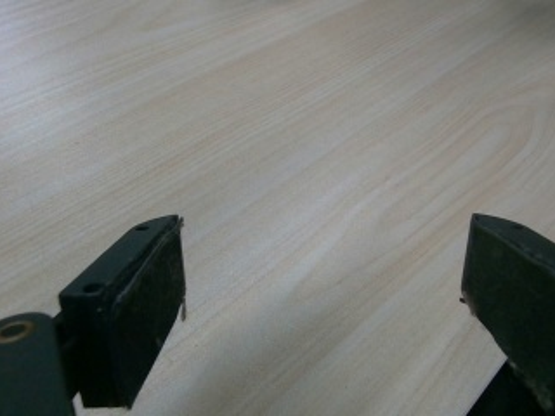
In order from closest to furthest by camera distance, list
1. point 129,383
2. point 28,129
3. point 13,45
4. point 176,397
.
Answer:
point 129,383
point 176,397
point 28,129
point 13,45

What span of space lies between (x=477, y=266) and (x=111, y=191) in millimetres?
140

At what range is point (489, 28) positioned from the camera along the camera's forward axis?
250mm

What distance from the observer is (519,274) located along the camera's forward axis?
7.4 cm

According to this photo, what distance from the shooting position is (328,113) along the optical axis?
0.640ft

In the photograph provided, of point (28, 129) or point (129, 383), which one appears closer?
point (129, 383)

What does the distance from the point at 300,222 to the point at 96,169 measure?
92 millimetres

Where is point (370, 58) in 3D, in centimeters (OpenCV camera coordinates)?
(5.6, -9.0, 22.3)

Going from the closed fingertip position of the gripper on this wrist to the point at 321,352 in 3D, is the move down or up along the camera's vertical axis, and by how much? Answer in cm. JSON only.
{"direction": "down", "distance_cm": 4.3}

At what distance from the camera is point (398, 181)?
174 millimetres

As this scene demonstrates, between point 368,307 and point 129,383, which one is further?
point 368,307

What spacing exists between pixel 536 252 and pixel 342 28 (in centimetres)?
20.6

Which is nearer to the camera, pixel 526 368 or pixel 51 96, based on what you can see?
pixel 526 368

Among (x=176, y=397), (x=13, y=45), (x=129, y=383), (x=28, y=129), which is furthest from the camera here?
(x=13, y=45)

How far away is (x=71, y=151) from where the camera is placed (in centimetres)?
17.1

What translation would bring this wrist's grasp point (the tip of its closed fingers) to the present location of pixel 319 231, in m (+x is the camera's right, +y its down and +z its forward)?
(0.003, 0.002, 0.045)

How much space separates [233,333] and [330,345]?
0.035m

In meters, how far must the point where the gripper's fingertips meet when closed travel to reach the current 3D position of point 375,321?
0.048

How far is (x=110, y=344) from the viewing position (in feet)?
0.214

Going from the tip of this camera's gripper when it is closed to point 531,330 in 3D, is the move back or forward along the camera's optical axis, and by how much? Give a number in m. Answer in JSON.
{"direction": "back", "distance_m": 0.042}

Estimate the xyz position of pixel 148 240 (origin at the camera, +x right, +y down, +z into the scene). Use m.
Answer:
(-0.028, 0.007, 0.083)

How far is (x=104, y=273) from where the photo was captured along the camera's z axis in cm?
7.0

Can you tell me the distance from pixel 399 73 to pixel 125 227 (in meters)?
0.171

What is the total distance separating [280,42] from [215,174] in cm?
10.5

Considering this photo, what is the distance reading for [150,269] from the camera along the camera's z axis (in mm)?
78

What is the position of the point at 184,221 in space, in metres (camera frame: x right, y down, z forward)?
(-0.038, 0.005, 0.156)

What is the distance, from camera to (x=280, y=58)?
8.55 inches
